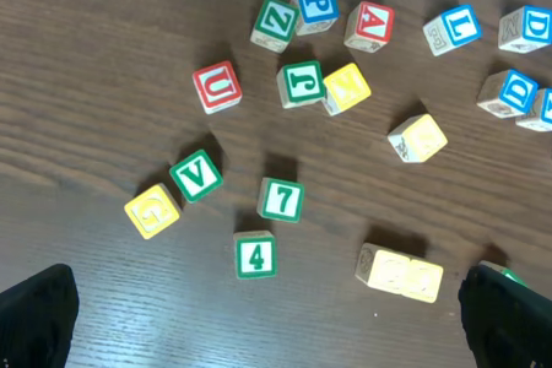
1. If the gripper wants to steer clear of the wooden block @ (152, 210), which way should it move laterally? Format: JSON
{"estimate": "right"}
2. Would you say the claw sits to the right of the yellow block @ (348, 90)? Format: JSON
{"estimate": false}
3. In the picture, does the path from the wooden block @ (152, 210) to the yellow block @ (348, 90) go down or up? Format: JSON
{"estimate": "up"}
